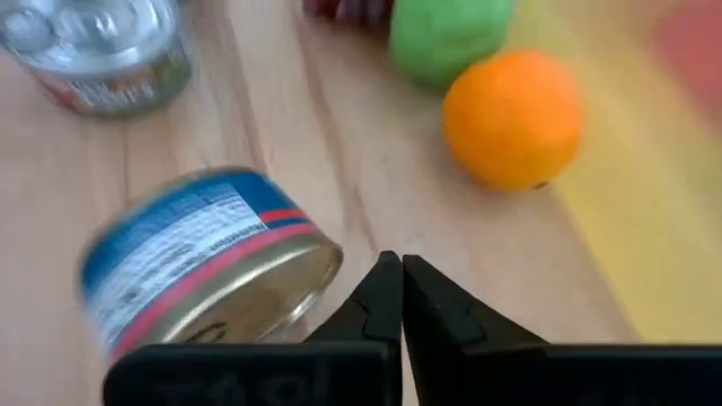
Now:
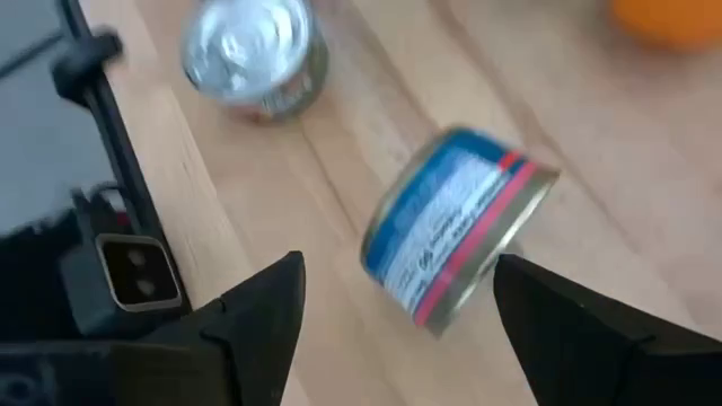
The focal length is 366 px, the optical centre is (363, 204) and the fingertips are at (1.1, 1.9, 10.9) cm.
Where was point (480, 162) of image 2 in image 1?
[240, 207]
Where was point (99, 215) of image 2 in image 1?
out of view
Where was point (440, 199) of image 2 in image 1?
[173, 231]
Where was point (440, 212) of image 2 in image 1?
[168, 244]
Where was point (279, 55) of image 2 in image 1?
[124, 48]
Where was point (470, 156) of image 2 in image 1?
[236, 198]
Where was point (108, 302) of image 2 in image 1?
out of view
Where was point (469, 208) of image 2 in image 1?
[201, 248]
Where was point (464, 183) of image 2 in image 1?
[209, 222]
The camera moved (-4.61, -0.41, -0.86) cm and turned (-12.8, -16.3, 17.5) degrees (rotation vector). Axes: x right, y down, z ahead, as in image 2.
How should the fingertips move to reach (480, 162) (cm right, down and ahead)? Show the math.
In image 1: (240, 207)
Lens distortion: small
With the camera's turn undone = (240, 207) rotated by (12.8, 16.3, -17.5) degrees = (340, 147)
Shift in x = 340 - 480 = -140 px
Pixels from centre = 340 - 363 = -23 px
Depth = (focal length * move right - pixels from centre * move ahead) / shift = (366 * (-4.61) - (-23) * (-0.86)) / (-140) = (-1687.26 - 19.78) / (-140) = -1707.04 / (-140) = 12.2 cm
Right of the camera = (x - centre x) * depth / focal length = (480 - 363) * 12.2 / 366 = 3.9 cm
Down from the camera = (y - centre y) * depth / focal length = (162 - 204) * 12.2 / 366 = -1.4 cm
From the fingertips = (right, down, depth) - fingertips = (3.9, -1.4, 12.2) - (1.1, 1.9, 10.9) = (2.8, -3.3, 1.3) cm
Would the fingertips close on that exact spot? no
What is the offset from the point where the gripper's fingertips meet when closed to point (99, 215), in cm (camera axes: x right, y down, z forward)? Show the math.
In image 1: out of view, so can't triangulate
Estimated depth ≈ 20.8 cm
Right of the camera ≈ -15.2 cm
Down from the camera ≈ 0.7 cm
From the fingertips = (right, down, depth) - fingertips = (-15.2, 0.7, 20.8) - (1.1, 1.9, 10.9) = (-16.3, -1.2, 9.9) cm
Would the fingertips close on that exact spot? no
